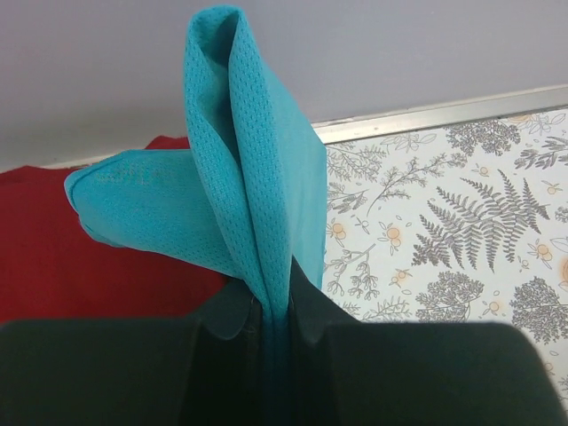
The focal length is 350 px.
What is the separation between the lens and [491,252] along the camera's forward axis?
356 mm

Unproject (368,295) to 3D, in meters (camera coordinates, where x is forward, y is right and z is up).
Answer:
(0.349, 0.092, -0.079)

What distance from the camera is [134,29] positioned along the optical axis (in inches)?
8.39

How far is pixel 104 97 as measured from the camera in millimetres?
275

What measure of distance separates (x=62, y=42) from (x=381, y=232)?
0.310 meters

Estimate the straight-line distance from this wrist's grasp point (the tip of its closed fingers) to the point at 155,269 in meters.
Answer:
0.159

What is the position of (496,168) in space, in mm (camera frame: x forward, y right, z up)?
(376, 239, 52)

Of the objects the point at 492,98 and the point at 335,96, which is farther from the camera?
the point at 492,98

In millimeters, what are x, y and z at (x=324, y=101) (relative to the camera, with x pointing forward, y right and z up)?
(349, 48, 115)

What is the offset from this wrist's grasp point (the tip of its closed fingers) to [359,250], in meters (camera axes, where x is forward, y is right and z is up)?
(0.209, 0.087, -0.018)

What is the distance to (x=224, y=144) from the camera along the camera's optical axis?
0.095 meters

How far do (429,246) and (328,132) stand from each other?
0.163 m

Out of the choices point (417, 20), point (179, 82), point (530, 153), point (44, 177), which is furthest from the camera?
point (530, 153)

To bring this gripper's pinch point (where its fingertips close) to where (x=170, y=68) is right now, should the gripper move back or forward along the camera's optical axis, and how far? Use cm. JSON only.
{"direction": "forward", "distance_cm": 10.8}

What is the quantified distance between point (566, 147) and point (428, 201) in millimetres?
170

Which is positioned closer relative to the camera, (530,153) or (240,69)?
(240,69)

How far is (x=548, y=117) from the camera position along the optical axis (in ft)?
1.270

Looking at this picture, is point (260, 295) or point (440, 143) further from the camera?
point (440, 143)

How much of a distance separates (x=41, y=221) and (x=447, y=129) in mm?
415

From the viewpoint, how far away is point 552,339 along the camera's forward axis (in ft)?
1.108

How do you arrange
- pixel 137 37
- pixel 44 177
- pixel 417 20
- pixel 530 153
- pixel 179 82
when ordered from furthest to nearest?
pixel 530 153 → pixel 44 177 → pixel 179 82 → pixel 417 20 → pixel 137 37

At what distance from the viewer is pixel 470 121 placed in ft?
1.275

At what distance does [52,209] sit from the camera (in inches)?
11.59

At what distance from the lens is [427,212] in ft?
1.201

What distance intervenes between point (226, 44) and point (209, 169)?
3.6 cm

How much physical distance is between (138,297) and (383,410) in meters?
0.273

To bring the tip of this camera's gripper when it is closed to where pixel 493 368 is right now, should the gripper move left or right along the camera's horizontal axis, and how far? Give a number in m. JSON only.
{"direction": "right", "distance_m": 0.020}
